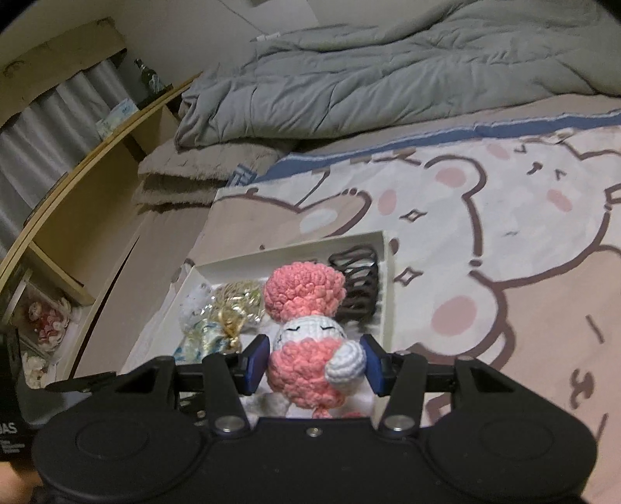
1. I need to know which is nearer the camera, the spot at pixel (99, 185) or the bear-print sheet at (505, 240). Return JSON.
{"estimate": "bear-print sheet at (505, 240)"}
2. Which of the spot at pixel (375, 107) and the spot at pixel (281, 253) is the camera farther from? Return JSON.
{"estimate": "spot at pixel (375, 107)"}
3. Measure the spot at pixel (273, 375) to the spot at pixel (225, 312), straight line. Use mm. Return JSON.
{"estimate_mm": 251}
